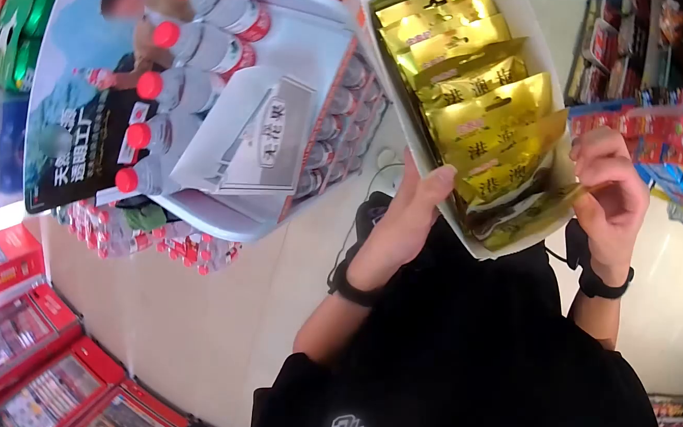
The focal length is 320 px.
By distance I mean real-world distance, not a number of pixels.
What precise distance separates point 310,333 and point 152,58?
402mm

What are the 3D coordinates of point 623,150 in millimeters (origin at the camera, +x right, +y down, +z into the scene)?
(210, -46, 163)

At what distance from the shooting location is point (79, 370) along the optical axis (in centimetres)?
184.2

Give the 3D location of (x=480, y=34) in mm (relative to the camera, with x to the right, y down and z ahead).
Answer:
(117, -151, 220)

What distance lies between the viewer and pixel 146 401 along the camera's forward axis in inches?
81.09

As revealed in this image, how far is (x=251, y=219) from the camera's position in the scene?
0.501m

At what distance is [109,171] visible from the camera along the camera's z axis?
1.172 feet

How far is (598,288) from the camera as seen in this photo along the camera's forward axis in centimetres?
25.4

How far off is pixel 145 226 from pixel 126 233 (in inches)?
10.85

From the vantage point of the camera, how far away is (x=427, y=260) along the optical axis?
1.088 ft

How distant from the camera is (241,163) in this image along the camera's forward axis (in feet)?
1.190

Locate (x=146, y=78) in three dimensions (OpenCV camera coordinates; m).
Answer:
(-0.230, -0.156, 0.296)

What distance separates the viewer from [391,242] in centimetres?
25.8

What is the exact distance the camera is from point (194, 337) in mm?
1981
